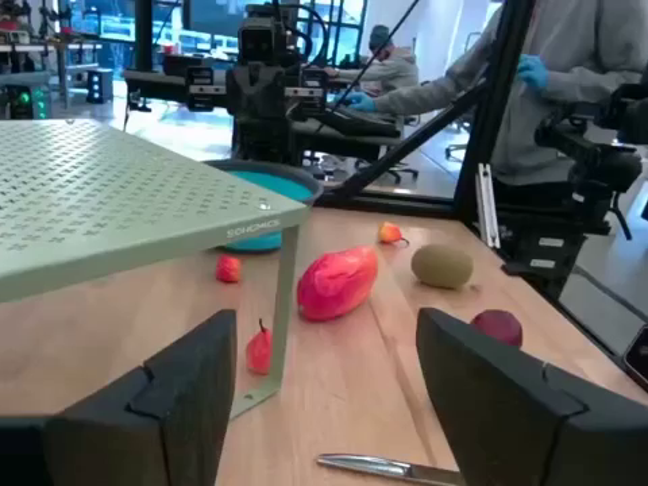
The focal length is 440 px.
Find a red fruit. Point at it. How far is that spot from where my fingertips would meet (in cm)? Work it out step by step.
Where the fingertips would meet: at (324, 323), depth: about 11.0 cm
Red fruit: at (336, 282), depth: about 42.3 cm
Forward = object depth - fingertip depth = 42.3 - 11.0 = 31.3 cm
Right of the fingertips: about 4.1 cm
Down from the fingertips: about 1.5 cm
Straight-line distance = sqrt(forward^2 + right^2 + down^2) = sqrt(31.3^2 + 4.1^2 + 1.5^2) = 31.6 cm
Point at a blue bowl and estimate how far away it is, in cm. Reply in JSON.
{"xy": [288, 181], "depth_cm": 69.9}
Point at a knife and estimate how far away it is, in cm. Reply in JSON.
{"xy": [375, 466], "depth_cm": 28.1}
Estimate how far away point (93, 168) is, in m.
0.306
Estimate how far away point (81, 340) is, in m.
0.368
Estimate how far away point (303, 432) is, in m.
0.304
